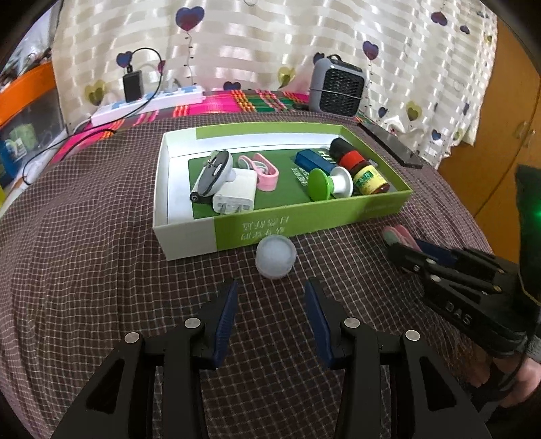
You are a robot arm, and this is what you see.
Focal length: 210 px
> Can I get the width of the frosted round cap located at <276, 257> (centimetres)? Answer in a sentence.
The frosted round cap located at <276, 257> is approximately 2.7 centimetres in width.
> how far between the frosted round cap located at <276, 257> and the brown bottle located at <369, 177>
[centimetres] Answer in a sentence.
A straight line from the frosted round cap located at <276, 257> to the brown bottle located at <369, 177> would be 12.8 centimetres long.
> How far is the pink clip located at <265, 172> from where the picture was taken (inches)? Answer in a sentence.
The estimated depth of the pink clip located at <265, 172> from the camera is 7.6 inches.
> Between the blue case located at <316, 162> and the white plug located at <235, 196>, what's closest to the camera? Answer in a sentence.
For the blue case located at <316, 162> versus the white plug located at <235, 196>, closer to the camera is the white plug.
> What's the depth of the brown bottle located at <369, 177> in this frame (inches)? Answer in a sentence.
Along the camera's viewing axis, the brown bottle located at <369, 177> is 7.4 inches out.
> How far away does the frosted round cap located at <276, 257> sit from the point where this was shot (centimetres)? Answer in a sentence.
The frosted round cap located at <276, 257> has a depth from the camera of 13.6 centimetres.
